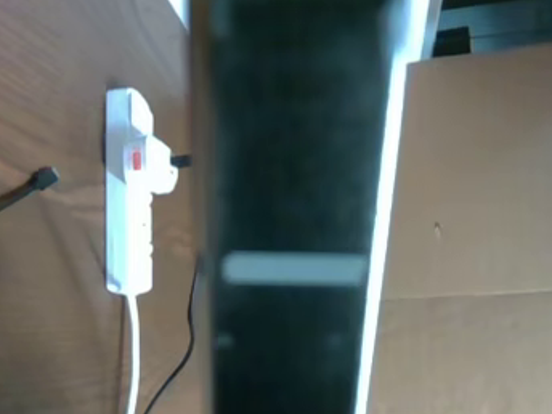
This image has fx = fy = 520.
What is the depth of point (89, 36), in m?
0.495
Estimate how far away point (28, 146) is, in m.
0.397
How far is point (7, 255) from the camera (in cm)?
36.8
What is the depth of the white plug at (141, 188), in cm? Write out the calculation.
True size ≈ 20.0 cm
Endpoints: (141, 97), (141, 292)
Apparent size = 292 − 97 = 195 px
Depth = focal length × true size / apparent size = 520 × 20.0 / 195 = 53.3 cm
